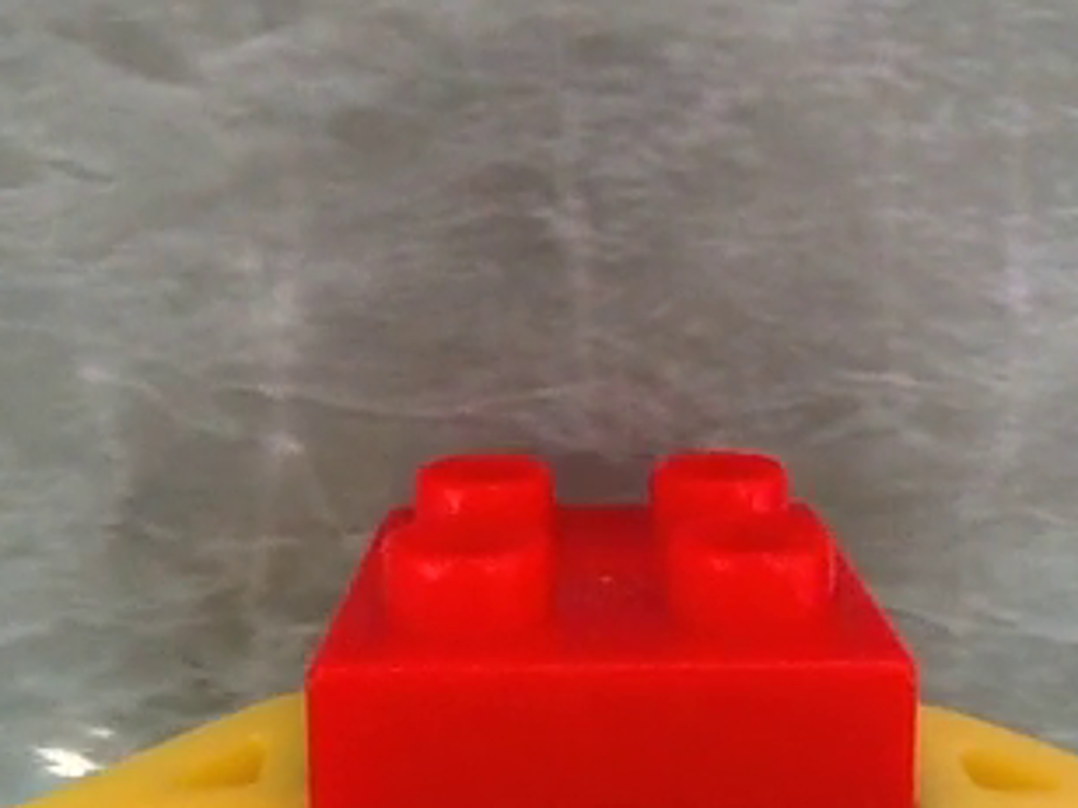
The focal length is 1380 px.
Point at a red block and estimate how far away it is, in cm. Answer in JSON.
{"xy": [617, 729], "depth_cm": 6.7}
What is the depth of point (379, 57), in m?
0.099
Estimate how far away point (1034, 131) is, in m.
0.104
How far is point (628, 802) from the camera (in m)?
0.068
